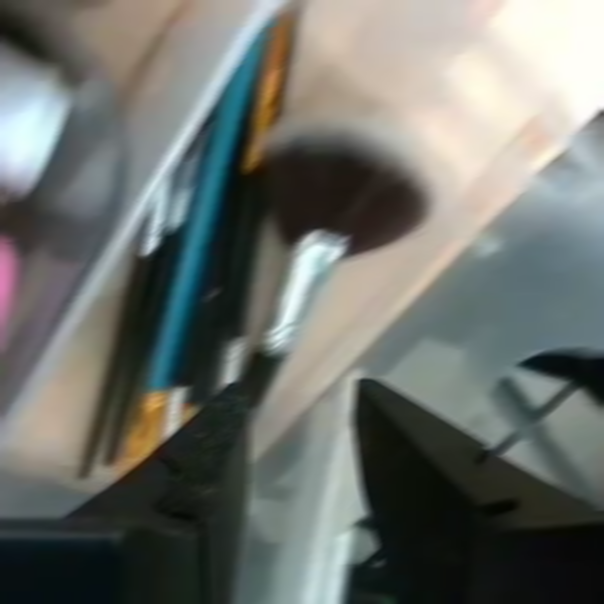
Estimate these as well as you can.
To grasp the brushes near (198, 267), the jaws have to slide left.
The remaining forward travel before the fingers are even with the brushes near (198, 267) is 70 millimeters.
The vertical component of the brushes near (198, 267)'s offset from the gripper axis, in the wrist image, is 8 millimeters up.
